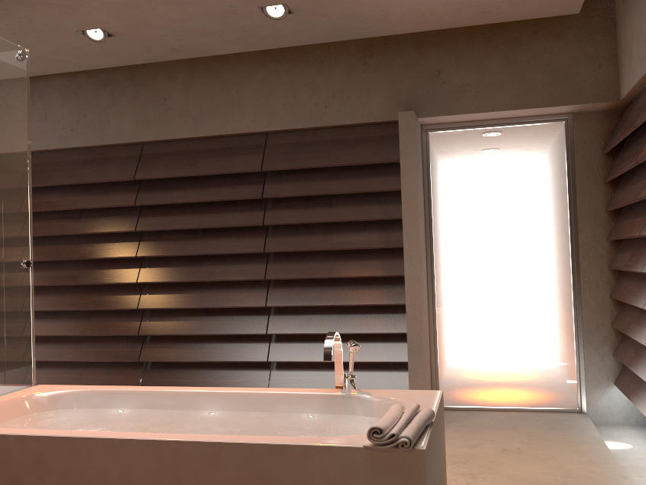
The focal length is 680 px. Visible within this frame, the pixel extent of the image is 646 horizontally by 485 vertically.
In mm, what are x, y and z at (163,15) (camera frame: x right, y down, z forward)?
(-912, -1295, 3851)

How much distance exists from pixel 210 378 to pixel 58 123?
2286 mm

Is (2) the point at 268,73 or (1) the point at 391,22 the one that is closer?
(1) the point at 391,22

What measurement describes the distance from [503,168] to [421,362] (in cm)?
147

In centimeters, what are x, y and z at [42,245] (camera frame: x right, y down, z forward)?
(-216, 2, 519)

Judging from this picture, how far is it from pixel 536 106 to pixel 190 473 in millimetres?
3253

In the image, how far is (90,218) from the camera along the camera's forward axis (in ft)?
16.7

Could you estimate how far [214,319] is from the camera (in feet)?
15.9

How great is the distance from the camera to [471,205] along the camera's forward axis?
474 cm

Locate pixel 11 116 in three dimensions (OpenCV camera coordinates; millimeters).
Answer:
(-1523, -618, 3291)

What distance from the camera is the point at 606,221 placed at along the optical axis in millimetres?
4516

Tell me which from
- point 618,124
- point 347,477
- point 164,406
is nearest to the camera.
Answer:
point 347,477

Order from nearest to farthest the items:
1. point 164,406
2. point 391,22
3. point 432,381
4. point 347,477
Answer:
point 347,477 → point 164,406 → point 391,22 → point 432,381

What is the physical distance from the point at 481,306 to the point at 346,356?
1.01 meters

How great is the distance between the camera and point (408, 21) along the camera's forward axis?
4.10m

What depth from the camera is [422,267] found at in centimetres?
442

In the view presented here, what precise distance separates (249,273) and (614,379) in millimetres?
2535

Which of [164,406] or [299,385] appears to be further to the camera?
[299,385]

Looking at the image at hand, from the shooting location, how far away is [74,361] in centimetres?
506

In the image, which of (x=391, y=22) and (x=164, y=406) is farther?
(x=391, y=22)

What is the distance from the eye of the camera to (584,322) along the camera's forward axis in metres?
4.54

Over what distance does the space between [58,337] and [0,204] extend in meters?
2.24

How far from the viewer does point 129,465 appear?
229 centimetres
